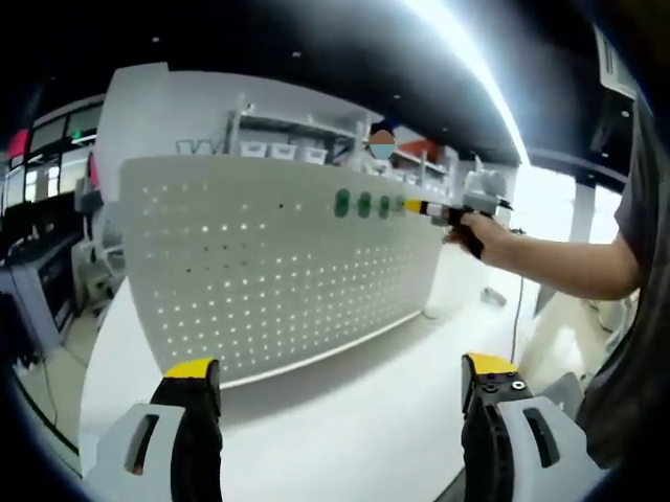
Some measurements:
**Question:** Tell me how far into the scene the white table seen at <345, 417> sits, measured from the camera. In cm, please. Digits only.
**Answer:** 29.7

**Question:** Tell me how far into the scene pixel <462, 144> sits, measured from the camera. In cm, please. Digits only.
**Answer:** 388.3

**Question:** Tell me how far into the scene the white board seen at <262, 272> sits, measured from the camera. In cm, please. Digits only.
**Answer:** 30.3

